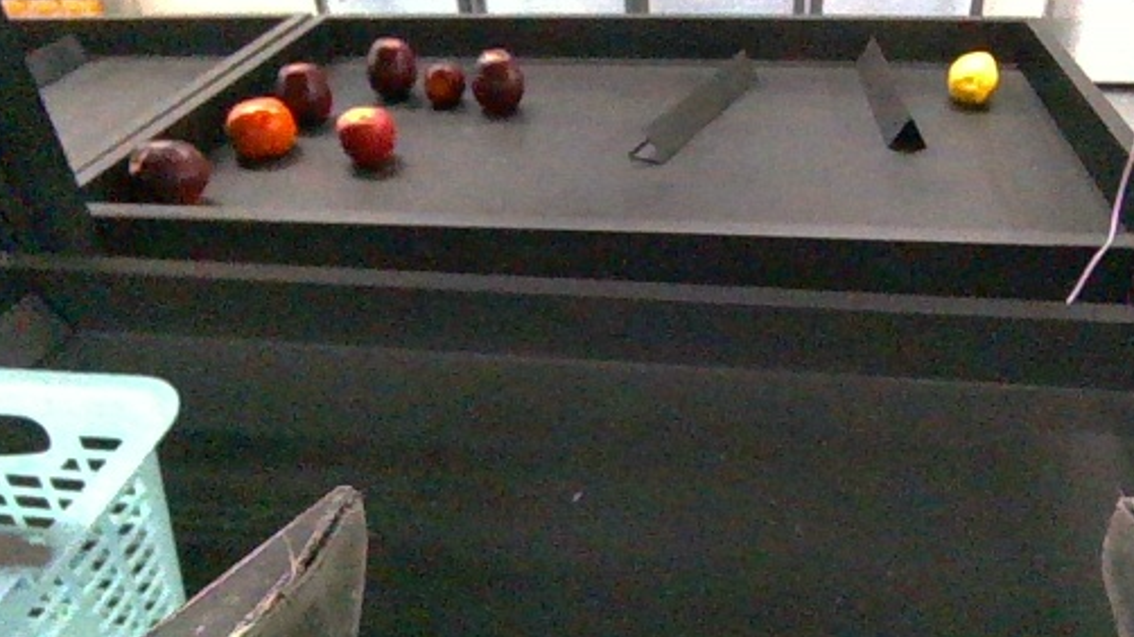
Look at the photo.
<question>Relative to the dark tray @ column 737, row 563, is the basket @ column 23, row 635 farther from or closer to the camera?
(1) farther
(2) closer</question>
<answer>2</answer>
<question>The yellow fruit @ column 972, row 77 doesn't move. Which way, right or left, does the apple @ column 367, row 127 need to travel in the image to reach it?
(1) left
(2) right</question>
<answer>2</answer>
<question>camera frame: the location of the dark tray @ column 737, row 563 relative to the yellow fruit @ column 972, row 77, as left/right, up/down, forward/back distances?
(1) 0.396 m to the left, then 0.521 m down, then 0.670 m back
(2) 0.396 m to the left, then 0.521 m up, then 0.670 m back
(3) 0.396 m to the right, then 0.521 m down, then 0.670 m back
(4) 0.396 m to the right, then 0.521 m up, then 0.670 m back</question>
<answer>1</answer>
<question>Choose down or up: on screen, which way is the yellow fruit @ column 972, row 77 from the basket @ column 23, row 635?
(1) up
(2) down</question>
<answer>1</answer>
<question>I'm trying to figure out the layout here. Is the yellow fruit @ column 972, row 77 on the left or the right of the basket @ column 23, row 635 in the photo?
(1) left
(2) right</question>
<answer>2</answer>
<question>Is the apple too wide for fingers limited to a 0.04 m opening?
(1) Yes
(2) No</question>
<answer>1</answer>
